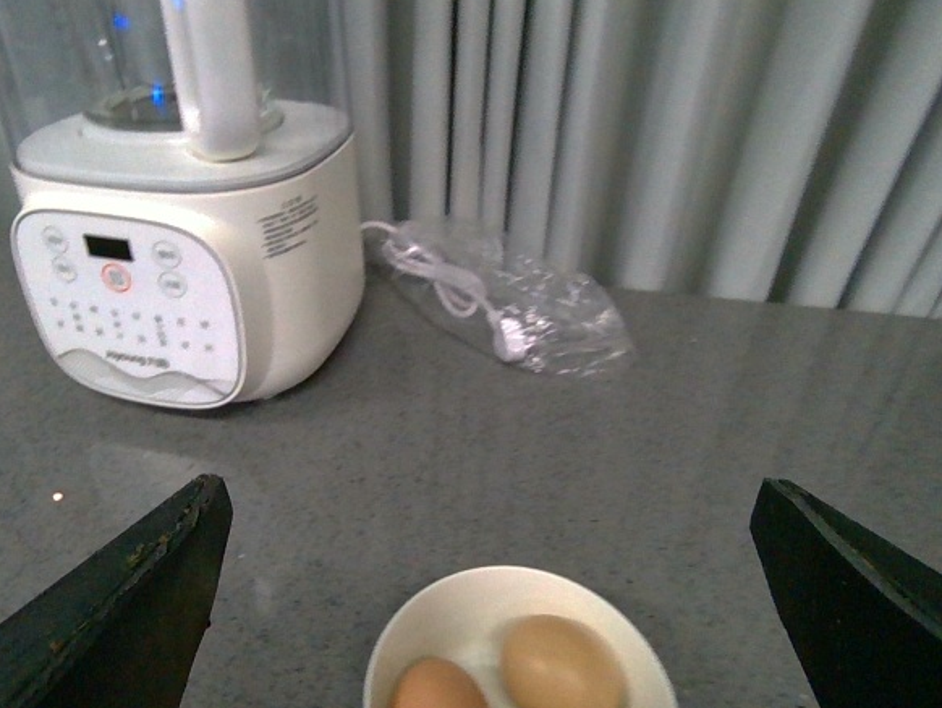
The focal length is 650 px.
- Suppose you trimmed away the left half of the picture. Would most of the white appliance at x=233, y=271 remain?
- no
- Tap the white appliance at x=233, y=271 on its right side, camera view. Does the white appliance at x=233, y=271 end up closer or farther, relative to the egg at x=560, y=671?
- farther
